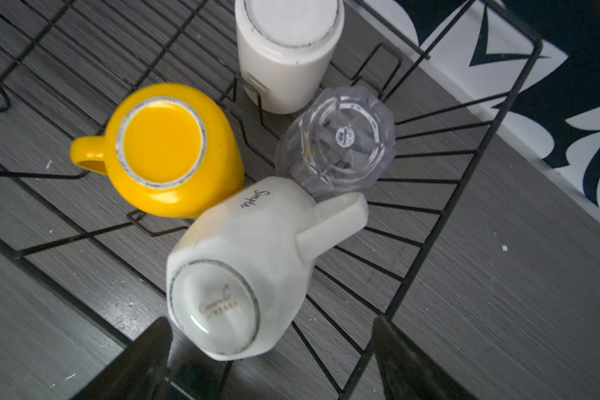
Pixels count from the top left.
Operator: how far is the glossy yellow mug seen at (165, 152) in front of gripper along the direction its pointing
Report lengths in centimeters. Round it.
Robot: 6
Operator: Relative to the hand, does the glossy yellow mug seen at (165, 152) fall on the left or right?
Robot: left
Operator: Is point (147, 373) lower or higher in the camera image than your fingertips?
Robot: Lower
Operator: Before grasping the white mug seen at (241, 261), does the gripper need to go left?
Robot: Yes
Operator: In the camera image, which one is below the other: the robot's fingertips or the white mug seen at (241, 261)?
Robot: The robot's fingertips
